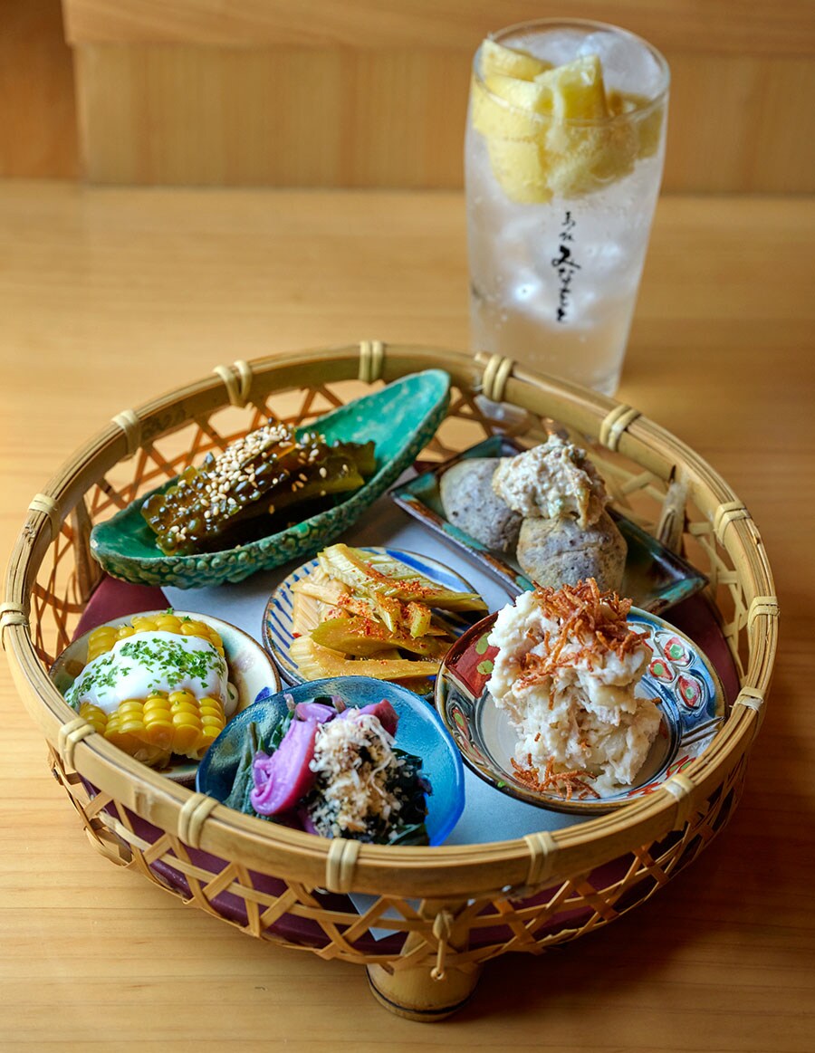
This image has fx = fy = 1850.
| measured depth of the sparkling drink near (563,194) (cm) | 75.2 |
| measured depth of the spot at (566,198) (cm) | 75.4 |
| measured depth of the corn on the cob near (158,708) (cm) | 59.5 |
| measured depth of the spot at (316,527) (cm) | 67.7 |
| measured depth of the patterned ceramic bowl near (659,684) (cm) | 62.6 |
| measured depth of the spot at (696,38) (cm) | 92.2 |
